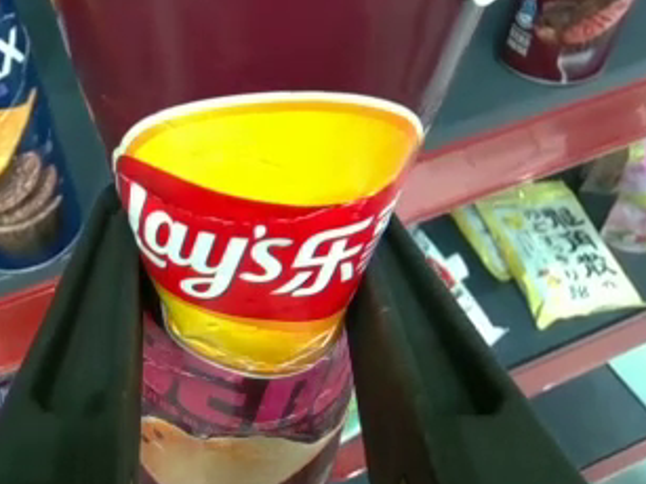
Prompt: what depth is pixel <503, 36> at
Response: That's 0.463 m.

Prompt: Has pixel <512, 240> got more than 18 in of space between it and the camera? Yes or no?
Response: Yes

